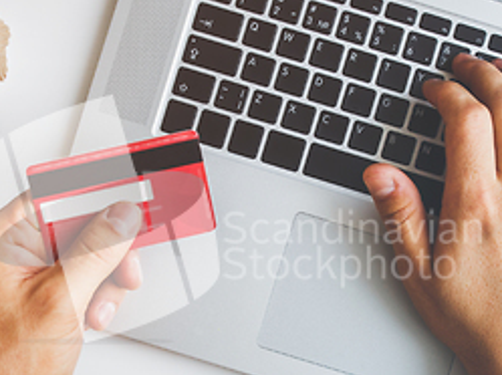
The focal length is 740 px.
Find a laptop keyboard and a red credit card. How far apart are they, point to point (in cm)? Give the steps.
Laptop keyboard: at (373, 103), depth: about 40.0 cm
Red credit card: at (126, 182), depth: about 37.6 cm
Offset across the image: about 13.7 cm
Depth offset = 40.0 - 37.6 = 2.4 cm
Total distance = sqrt(offset across the image^2 + depth offset^2) = sqrt(13.7^2 + 2.4^2) = 13.9 cm
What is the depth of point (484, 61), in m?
0.397
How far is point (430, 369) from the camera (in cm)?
40.3
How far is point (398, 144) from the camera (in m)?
0.399
